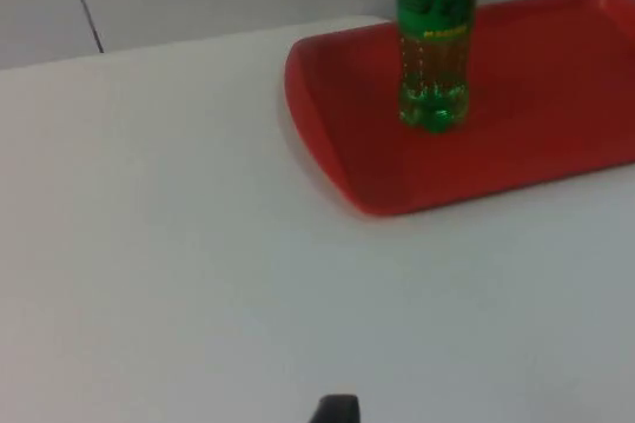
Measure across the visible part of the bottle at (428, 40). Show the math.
True size ≈ 5.4 cm
Edges: (401, 40), (469, 40)
Size in pixels = 469 − 401 = 68 px
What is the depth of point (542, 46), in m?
0.722
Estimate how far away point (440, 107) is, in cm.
61.5
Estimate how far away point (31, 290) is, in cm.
52.4
